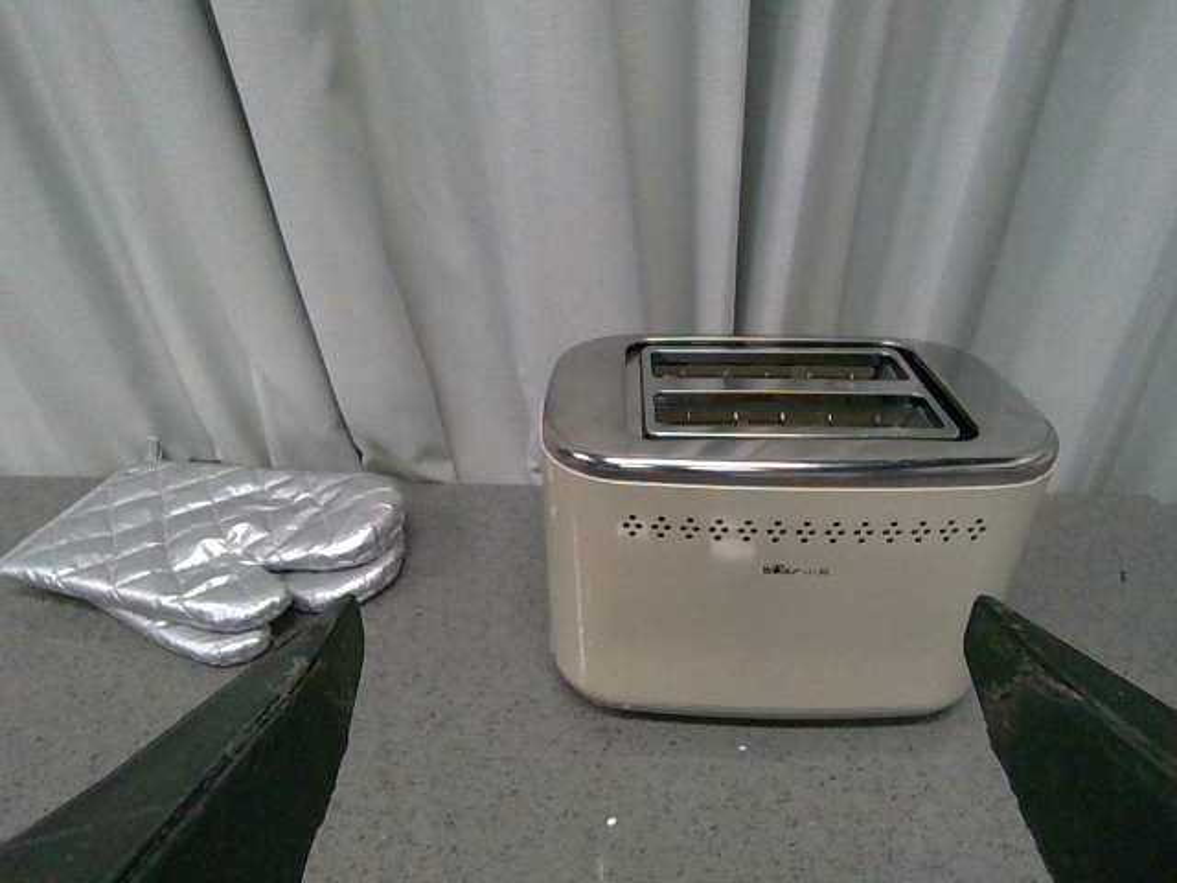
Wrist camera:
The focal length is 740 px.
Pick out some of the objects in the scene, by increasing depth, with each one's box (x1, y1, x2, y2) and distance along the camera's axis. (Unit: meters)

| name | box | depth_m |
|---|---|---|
| cream toaster | [541, 337, 1057, 717] | 0.337 |
| silver oven mitt | [0, 462, 405, 664] | 0.492 |
| white curtain | [0, 0, 1177, 500] | 0.508 |

